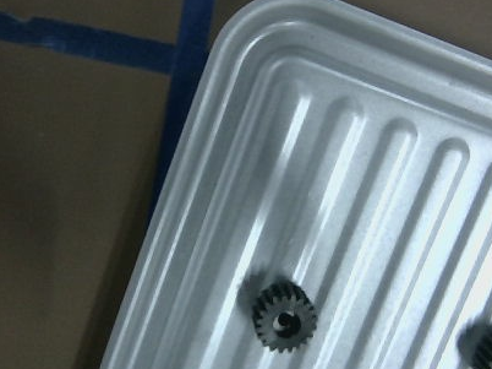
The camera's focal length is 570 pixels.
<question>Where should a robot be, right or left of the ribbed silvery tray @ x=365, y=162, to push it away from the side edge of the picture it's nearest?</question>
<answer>Right.</answer>
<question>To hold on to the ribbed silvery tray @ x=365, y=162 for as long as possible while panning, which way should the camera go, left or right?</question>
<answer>Right.</answer>
